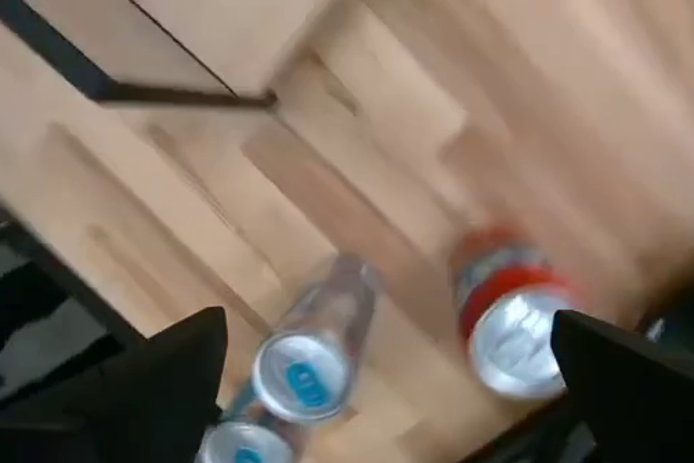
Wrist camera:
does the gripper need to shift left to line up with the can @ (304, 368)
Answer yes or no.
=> Yes.
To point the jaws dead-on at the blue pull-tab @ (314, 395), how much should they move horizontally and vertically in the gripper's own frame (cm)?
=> Go 3.3 centimeters left and 9.1 centimeters down.
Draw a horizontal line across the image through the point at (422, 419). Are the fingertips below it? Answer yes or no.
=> No.
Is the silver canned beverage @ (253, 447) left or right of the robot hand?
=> Confirmed: left.
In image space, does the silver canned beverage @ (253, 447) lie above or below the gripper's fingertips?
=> In the image, the silver canned beverage @ (253, 447) is below the gripper's fingertips.
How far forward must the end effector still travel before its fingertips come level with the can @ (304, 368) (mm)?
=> I'd say 89 millimeters.
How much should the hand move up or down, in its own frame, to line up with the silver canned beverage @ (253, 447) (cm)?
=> You'd move 12.5 centimeters down.
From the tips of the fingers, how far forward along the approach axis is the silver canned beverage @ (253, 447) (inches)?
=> 3.5 inches.
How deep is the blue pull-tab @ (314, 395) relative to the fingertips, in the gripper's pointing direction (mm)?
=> Estimated 87 millimeters.
